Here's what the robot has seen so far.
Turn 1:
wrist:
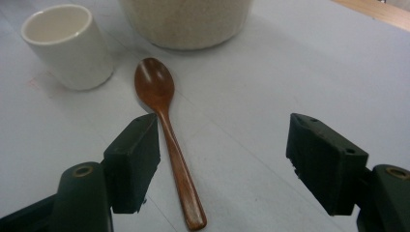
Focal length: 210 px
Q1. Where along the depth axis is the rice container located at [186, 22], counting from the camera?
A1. 8.6 inches

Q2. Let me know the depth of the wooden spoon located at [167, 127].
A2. 8.2 inches

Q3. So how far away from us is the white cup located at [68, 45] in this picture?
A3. 7.4 inches

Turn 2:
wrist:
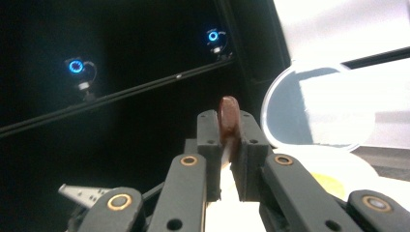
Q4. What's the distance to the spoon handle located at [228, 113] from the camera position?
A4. 3.5 inches

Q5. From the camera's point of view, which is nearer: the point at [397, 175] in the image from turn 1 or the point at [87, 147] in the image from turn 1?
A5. The point at [397, 175] in the image from turn 1

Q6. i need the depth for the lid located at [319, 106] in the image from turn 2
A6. 11.3 inches

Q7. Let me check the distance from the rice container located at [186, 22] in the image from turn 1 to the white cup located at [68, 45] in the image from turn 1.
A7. 4.5 inches

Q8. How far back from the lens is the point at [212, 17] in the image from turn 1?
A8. 8.6 inches

